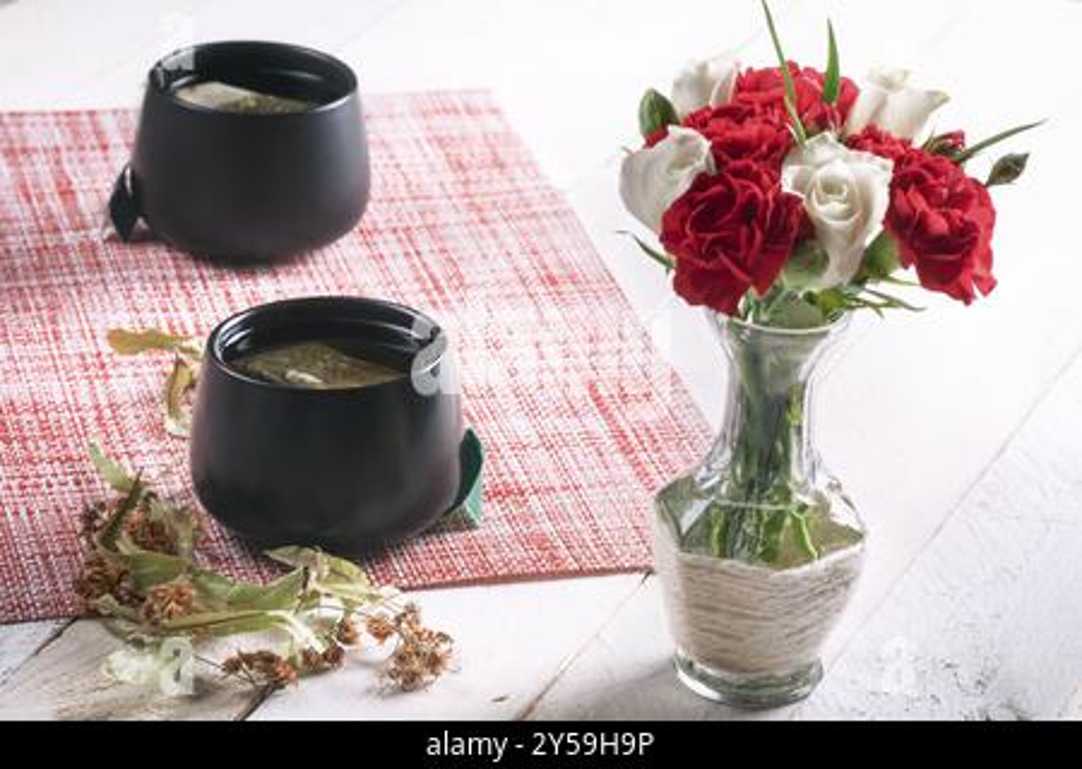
The breadth of the black ceramic cup near <328, 431> is about 0.1 m.
The camera's distance to the twine wrapping on vase near <751, 606> comes out to 1.3 m.
Seen from the camera, of the red carnation near <732, 234> and the rim of black cup near <330, 303> the further one is the rim of black cup.
Going straight from the twine wrapping on vase near <751, 606> to the rim of black cup near <330, 303> covers 0.2 m.
Setting the rim of black cup near <330, 303> against the glass vase near <758, 532>, the bigger one is the glass vase.
